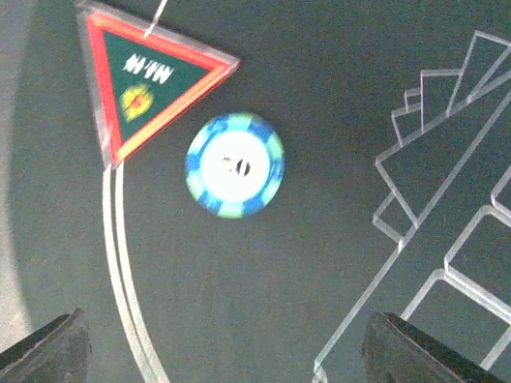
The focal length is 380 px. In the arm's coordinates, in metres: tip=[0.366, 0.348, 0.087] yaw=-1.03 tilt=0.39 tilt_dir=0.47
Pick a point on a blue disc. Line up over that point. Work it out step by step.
Blue disc: pixel (235, 156)
Spot straight below the gripper: (221, 263)
Gap right in the picture ≈ 0.006 m
Gap up in the picture ≈ 0.048 m
Picture right, in the arm's axes = (cos(yaw), sin(yaw)) = (cos(-1.03), sin(-1.03)) = (0.515, -0.857)
Picture up, in the arm's axes = (-sin(yaw), cos(yaw)) = (0.857, 0.515)
Move = gap right × picture right + gap up × picture up = 0.006 × (0.515, -0.857) + 0.048 × (0.857, 0.515) = (0.044, 0.020) m
New position = tip + move = (0.366, 0.348) + (0.044, 0.020) = (0.410, 0.368) m
Length of the move = √(0.044² + 0.020²) = 0.048 m
Lined up to begin with (within 0.02 m)? 0.048 ≥ 0.02, so no
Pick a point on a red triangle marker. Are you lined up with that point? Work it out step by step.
Red triangle marker: pixel (145, 80)
Spot straight below the gripper: (221, 263)
Gap right in the picture ≈ -0.032 m
Gap up in the picture ≈ 0.080 m
Picture right, in the arm's axes = (cos(yaw), sin(yaw)) = (cos(-1.03), sin(-1.03)) = (0.515, -0.857)
Picture up, in the arm's axes = (-sin(yaw), cos(yaw)) = (0.857, 0.515)
Move = gap right × picture right + gap up × picture up = -0.032 × (0.515, -0.857) + 0.080 × (0.857, 0.515) = (0.052, 0.069) m
New position = tip + move = (0.366, 0.348) + (0.052, 0.069) = (0.418, 0.417) m
Length of the move = √(0.052² + 0.069²) = 0.086 m
Lined up (within 0.02 m)? 0.086 ≥ 0.02, so no
